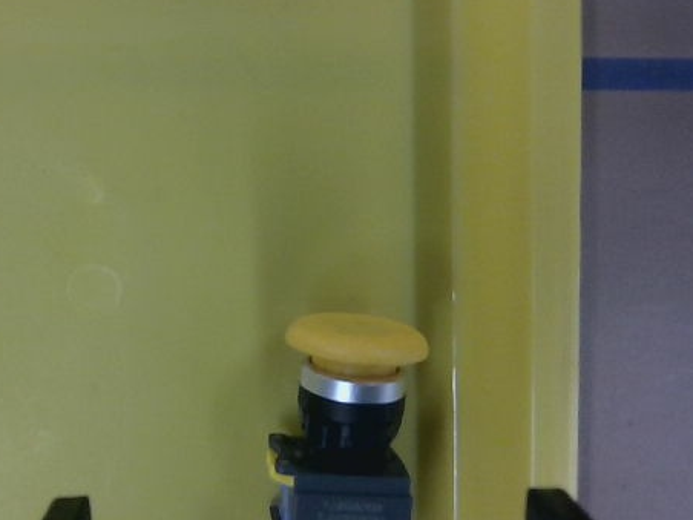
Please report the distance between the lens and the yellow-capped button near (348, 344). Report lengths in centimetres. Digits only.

18.6

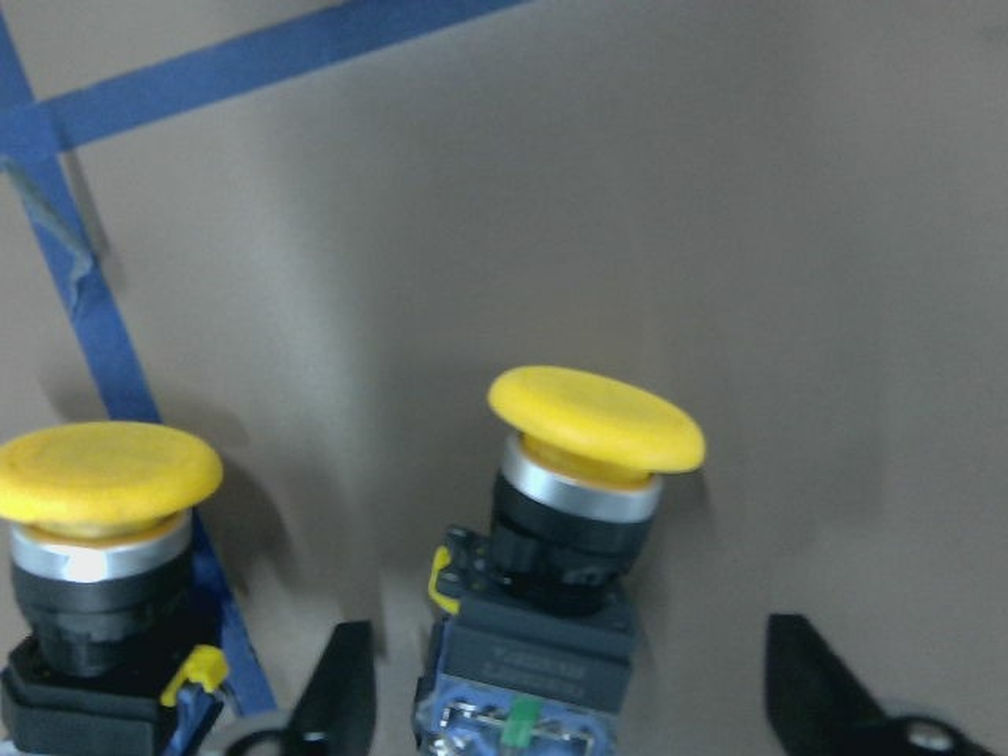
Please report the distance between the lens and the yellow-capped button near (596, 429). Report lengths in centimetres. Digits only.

11.8

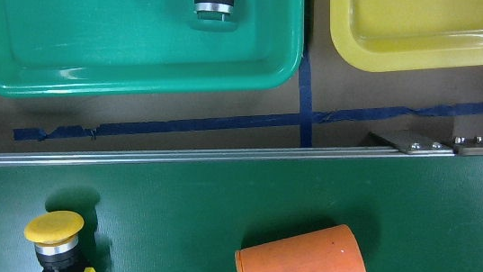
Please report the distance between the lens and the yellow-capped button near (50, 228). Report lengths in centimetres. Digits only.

28.5

